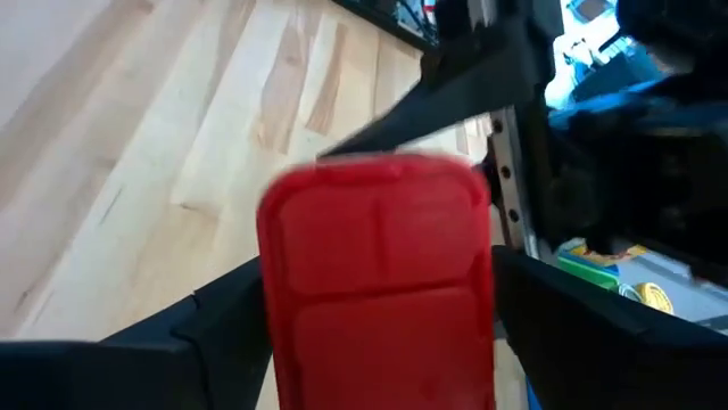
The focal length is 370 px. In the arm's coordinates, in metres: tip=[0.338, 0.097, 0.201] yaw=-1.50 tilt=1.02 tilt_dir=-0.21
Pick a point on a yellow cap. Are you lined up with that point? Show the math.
Yellow cap: pixel (655, 292)
Going straight down, the gripper lands at: (397, 265)
Offset right in the picture ≈ 0.403 m
Offset up in the picture ≈ 0.103 m (measured in the arm's xy plane; from this camera angle, the point appears below the landing spot)
Picture right, in the arm's axes = (cos(yaw), sin(yaw)) = (cos(-1.50), sin(-1.50)) = (0.071, -0.997)
Picture up, in the arm's axes = (-sin(yaw), cos(yaw)) = (0.997, 0.071)
Move = offset right · picture right + offset up · picture up = 0.403 · (0.071, -0.997) + 0.103 · (0.997, 0.071) = (0.131, -0.394) m
New position = tip + move = (0.338, 0.097) + (0.131, -0.394) = (0.469, -0.297) m
Distance to move = √(0.131² + (-0.394)²) = 0.415 m
Lined up (within 0.02 m)? 0.415 ≥ 0.02, so no
